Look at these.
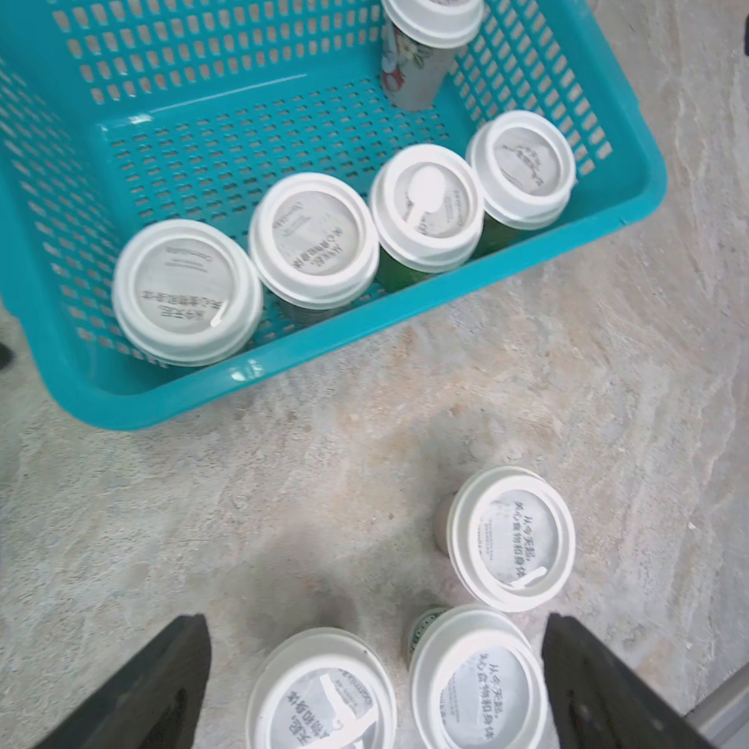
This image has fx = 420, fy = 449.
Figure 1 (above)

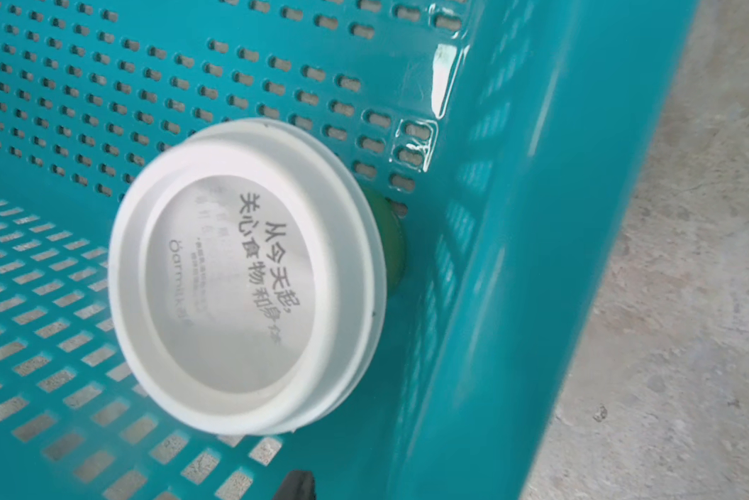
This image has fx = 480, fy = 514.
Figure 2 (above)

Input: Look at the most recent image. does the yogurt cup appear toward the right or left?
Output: left
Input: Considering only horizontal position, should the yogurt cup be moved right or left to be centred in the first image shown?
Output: left
